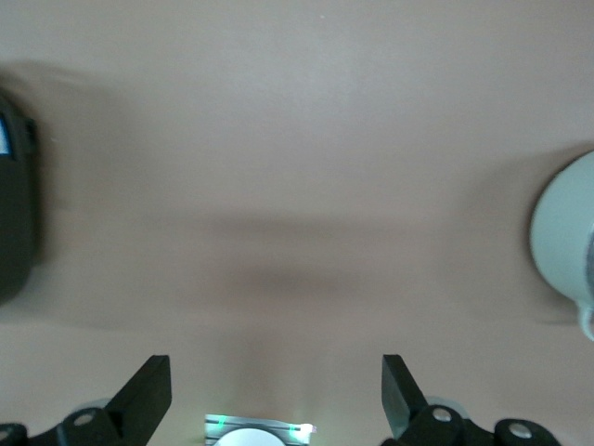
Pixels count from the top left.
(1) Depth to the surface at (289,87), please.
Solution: That's 0.515 m.
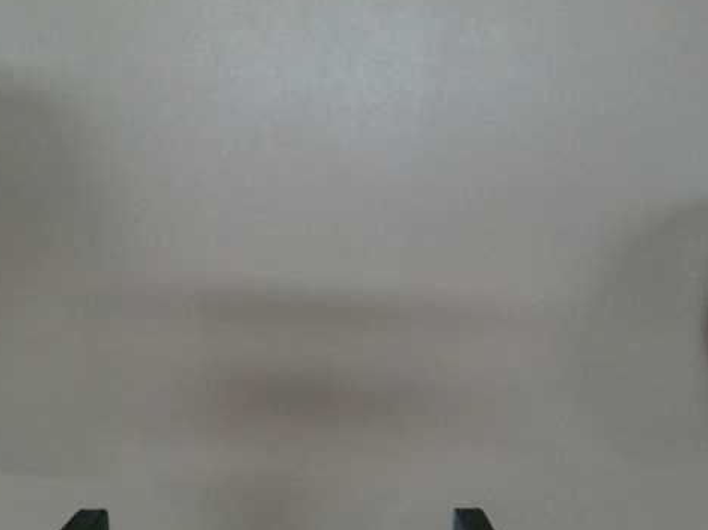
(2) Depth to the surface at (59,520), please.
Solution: That's 0.608 m.
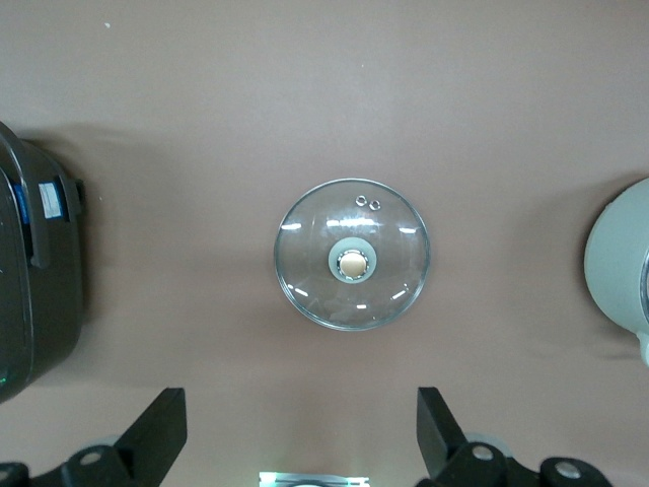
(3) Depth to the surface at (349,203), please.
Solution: That's 0.591 m.
